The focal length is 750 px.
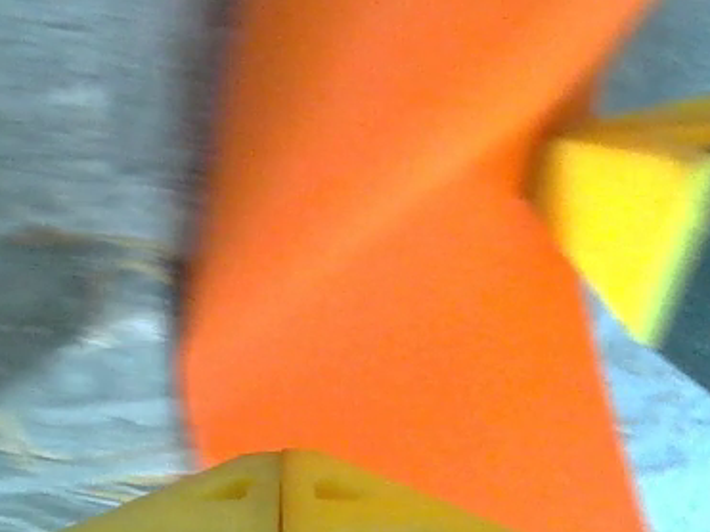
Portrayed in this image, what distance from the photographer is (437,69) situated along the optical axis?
12.2 cm

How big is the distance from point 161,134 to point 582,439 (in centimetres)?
12.1

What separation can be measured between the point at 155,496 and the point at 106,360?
0.101ft

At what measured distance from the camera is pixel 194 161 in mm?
99

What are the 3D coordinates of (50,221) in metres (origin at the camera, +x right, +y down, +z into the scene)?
(-0.037, -0.005, 0.088)

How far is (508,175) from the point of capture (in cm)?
14.8

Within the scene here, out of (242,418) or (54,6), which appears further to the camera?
(242,418)

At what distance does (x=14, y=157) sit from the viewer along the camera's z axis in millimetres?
82

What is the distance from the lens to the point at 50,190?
8.7 cm

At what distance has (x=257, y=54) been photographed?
0.099 meters

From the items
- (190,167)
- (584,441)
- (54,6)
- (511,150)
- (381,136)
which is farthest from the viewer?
(584,441)

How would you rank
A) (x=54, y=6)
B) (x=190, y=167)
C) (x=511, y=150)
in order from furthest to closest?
(x=511, y=150)
(x=190, y=167)
(x=54, y=6)

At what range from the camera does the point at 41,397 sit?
0.098 m

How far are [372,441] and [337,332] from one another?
2.4cm

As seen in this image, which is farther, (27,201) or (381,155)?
(381,155)

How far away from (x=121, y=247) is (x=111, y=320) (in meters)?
0.011

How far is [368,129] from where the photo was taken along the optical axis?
0.118 metres

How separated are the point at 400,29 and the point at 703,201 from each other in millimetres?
54

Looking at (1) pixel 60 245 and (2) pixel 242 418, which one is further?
(2) pixel 242 418

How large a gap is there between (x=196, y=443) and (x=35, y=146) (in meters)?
0.058

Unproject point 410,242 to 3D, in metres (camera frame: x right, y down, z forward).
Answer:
(0.010, -0.004, 0.137)

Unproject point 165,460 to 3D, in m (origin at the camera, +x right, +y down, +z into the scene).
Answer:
(-0.030, 0.031, 0.118)

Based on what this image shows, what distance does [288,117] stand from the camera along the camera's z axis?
106mm
